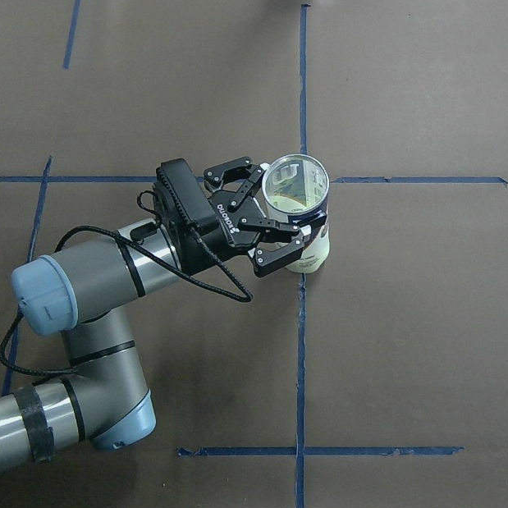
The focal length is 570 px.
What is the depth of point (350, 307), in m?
0.826
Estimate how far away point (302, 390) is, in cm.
78.3
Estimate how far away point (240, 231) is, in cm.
63.5
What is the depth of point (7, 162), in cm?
90.1
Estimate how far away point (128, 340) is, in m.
0.673
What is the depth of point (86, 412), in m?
0.625
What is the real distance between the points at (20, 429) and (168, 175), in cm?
30.3
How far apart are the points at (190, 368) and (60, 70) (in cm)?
56.0
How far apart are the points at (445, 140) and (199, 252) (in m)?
0.496
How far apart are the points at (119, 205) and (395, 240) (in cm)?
42.6
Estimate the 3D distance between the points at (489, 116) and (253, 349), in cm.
53.4
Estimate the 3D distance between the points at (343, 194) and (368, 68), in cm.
24.4
